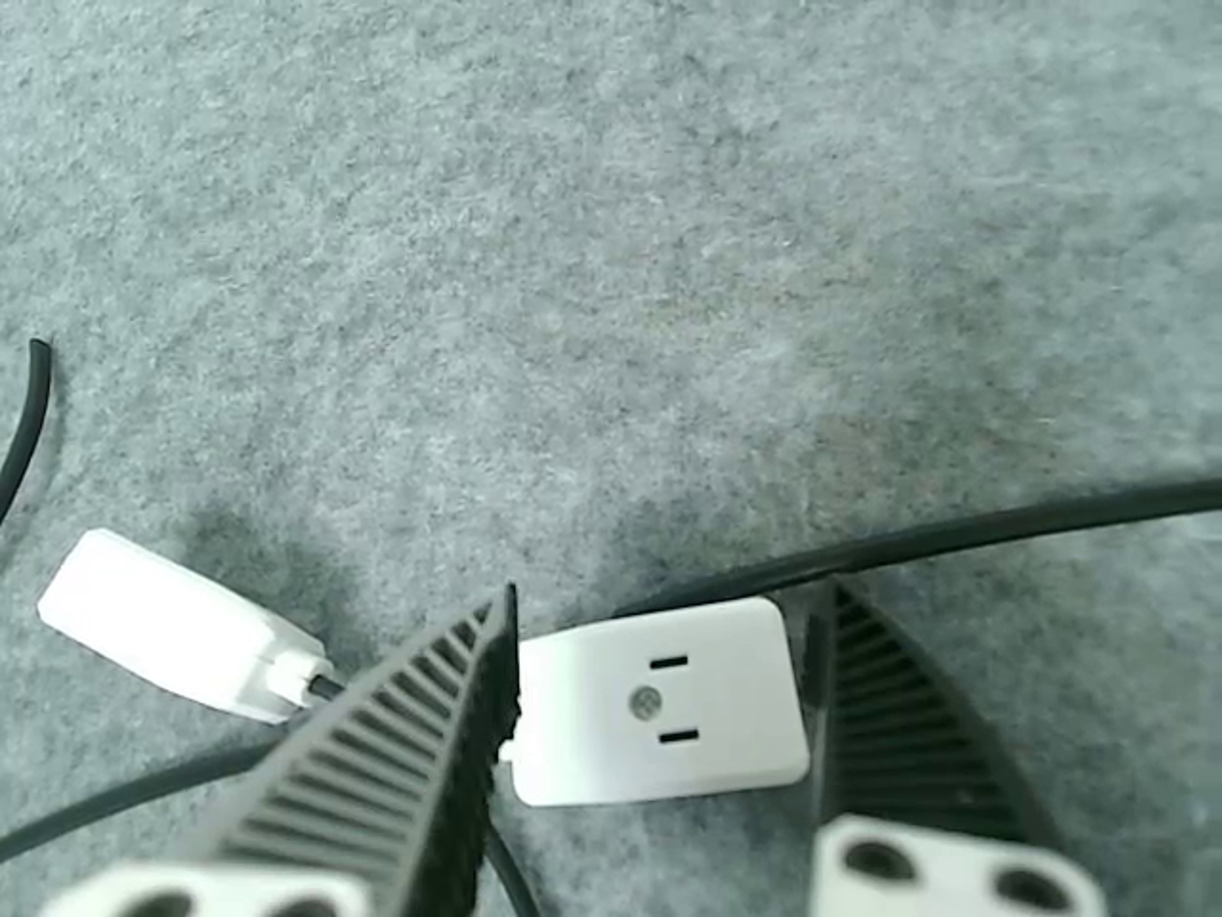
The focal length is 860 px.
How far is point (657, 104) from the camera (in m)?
0.215
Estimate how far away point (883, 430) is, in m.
0.171
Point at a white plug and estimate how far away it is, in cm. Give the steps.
Position in the image: (176, 629)
Endpoints: (59, 570), (312, 696)
Apparent size = sqrt((312 - 59)**2 + (696 - 570)**2) = 283 px
Physical size ~ 5.6 cm
Distance from the camera = focal length * physical size / apparent size = 860 * 5.6 / 283 = 17.0 cm
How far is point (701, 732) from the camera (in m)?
0.138
